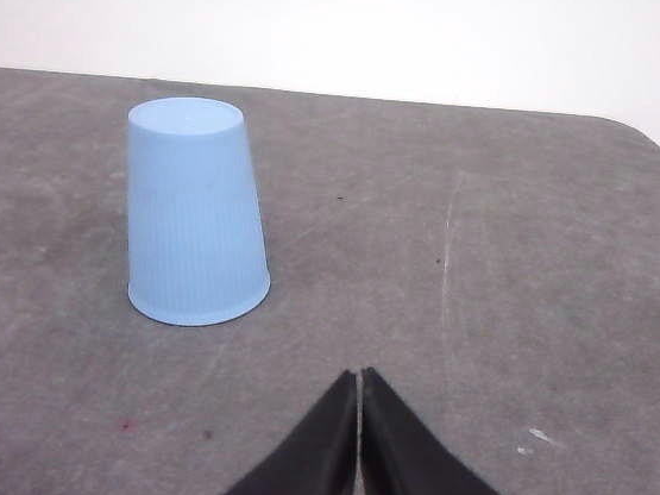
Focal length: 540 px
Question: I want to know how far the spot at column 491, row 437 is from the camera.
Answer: 25 cm.

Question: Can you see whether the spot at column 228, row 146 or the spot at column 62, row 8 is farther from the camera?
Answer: The spot at column 62, row 8.

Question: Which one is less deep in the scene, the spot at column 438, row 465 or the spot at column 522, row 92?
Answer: The spot at column 438, row 465.

